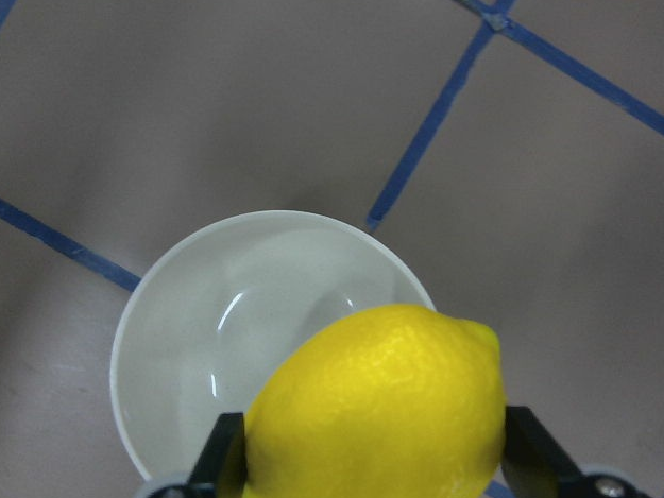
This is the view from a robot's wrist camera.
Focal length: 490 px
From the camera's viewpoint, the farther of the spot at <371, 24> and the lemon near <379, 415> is the spot at <371, 24>.
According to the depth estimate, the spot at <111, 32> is 28.3 cm from the camera.
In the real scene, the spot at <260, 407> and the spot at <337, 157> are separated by 17.0 cm, point to point.
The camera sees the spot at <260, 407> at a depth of 15.5 cm.
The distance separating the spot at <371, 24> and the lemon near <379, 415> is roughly 22.8 cm.
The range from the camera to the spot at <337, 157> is 28.8 cm.
